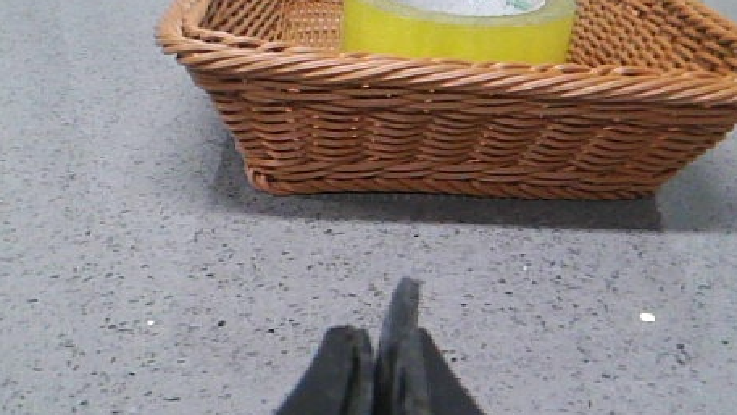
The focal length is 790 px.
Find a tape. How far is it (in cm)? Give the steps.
Pixel: (465, 21)
Edges: (344, 6), (573, 19)
Size in the image = √((573 - 344)² + (19 - 6)²) = 229 px
Real size ≈ 10.3 cm
Distance from the camera = focal length × real size / size in the image = 790 × 10.3 / 229 = 35.5 cm
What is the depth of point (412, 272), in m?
0.276
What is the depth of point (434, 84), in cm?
26.7
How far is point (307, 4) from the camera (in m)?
0.553
